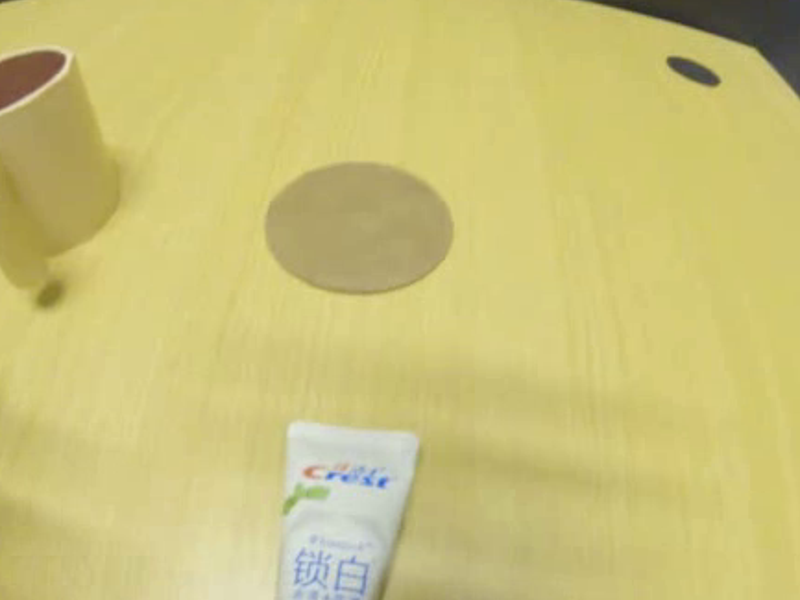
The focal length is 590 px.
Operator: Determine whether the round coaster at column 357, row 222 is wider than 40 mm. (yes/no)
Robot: yes
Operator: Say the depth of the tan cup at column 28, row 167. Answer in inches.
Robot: 8.3 in
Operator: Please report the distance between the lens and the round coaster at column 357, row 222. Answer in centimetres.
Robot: 28.8 cm
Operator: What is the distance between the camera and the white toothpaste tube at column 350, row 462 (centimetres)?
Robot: 21.0 cm
